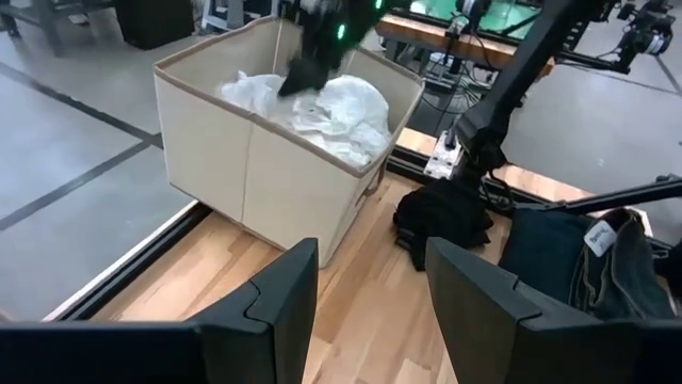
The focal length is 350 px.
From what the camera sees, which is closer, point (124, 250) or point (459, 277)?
point (459, 277)

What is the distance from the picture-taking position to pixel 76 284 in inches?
53.83

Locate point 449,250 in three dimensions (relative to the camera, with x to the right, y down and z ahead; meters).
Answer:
(0.028, 0.015, 0.093)

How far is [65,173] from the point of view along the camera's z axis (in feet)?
5.91

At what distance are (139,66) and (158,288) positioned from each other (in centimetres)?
293.8

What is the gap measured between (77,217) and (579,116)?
3.70 meters

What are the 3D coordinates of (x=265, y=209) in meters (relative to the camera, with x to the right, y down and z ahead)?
(-0.108, 0.020, 0.480)

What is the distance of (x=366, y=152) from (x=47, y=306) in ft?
4.84

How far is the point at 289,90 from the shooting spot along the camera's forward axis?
48.9cm

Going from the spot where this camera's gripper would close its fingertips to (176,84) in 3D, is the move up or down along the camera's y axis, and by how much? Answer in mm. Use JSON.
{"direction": "up", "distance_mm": 152}

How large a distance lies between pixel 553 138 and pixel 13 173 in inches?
137.60

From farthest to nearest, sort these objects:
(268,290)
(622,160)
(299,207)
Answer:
1. (622,160)
2. (299,207)
3. (268,290)

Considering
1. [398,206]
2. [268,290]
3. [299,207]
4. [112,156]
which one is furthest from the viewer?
[112,156]

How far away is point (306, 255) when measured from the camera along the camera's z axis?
8.9 centimetres

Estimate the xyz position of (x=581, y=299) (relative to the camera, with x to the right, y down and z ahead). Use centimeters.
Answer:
(31.6, 13.8, 45.4)

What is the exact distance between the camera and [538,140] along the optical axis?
2.64 metres

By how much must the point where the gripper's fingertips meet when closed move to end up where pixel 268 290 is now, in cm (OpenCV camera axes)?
(-2.5, 0.0, -4.0)

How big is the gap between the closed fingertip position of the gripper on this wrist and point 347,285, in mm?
411

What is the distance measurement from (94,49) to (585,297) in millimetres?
3696

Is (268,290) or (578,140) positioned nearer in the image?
(268,290)

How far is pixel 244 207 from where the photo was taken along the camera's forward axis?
500mm

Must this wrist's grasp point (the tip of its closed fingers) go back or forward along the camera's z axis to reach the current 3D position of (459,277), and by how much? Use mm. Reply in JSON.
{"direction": "back", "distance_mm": 29}

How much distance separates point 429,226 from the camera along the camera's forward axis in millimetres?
571

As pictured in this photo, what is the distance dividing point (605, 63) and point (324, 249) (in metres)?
1.58

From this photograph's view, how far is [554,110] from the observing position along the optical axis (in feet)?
10.00

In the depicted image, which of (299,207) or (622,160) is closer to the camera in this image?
(299,207)

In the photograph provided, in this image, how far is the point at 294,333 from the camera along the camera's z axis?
73mm
